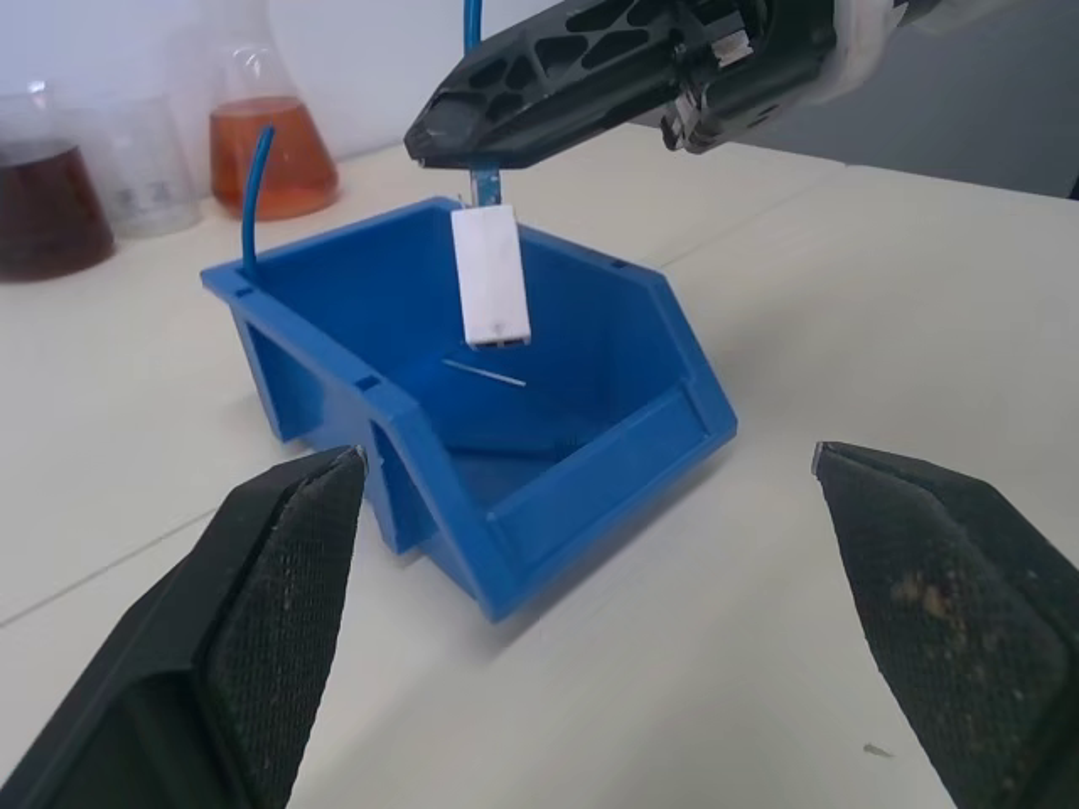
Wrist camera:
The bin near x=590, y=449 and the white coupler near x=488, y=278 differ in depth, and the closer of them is the white coupler.
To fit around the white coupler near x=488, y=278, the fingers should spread 0.017 m.
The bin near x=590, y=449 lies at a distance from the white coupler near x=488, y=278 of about 0.067 m.
